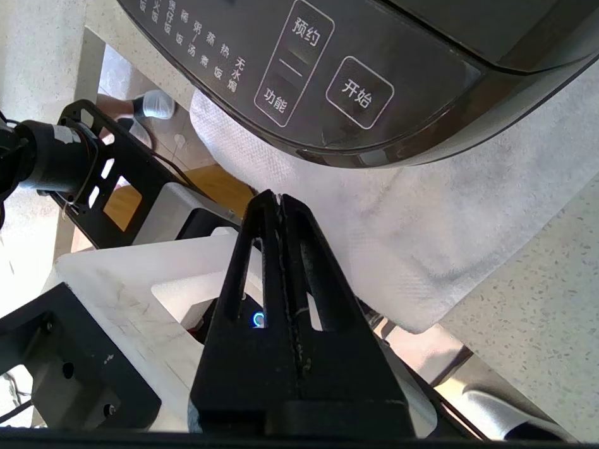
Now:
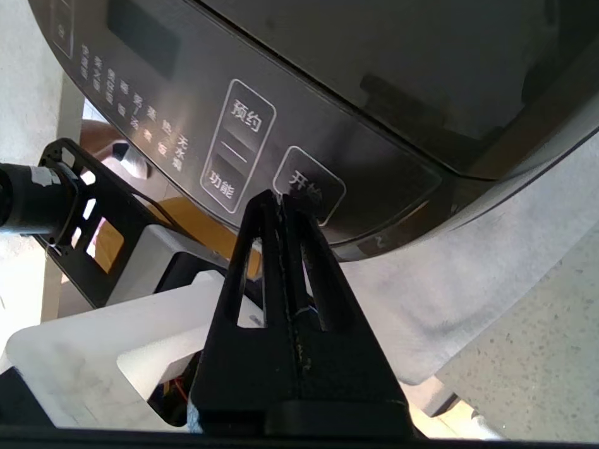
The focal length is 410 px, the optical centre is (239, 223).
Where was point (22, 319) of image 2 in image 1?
[30, 282]
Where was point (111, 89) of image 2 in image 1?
[170, 20]
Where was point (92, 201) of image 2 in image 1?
[111, 160]
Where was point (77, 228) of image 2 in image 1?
[95, 187]
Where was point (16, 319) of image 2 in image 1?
[24, 282]
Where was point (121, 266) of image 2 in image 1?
[139, 223]
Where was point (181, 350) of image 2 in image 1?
[202, 293]
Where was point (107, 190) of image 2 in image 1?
[126, 150]
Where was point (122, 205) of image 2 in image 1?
[141, 164]
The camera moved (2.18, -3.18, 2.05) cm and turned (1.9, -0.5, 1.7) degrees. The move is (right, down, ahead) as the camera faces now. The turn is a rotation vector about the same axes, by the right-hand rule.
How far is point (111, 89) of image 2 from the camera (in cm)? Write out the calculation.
Match in image 1: (170, 20)
Lens distortion: small
With the camera's turn undone = (170, 20) rotated by (-1.9, 0.5, -1.7) degrees = (169, 39)
Shift in x = 169 - 111 = 58 px
Pixels from centre = 169 - 239 = -70 px
Depth = (focal length * move right - pixels from centre * move ahead) / shift = (410 * 2.18 - (-70) * 2.05) / 58 = (893.8 - (-143.5)) / 58 = 1037.3 / 58 = 17.9 cm
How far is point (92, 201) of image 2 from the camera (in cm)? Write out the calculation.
Match in image 1: (111, 160)
Lens distortion: small
With the camera's turn undone = (111, 160) rotated by (-1.9, 0.5, -1.7) degrees = (114, 178)
Shift in y = 178 - 201 = -23 px
Pixels from centre = 178 - 223 = -45 px
Depth = (focal length * move down - pixels from centre * move ahead) / shift = (410 * (-3.18) - (-45) * 2.05) / (-23) = (-1303.8 - (-92.25)) / (-23) = -1211.55 / (-23) = 52.7 cm
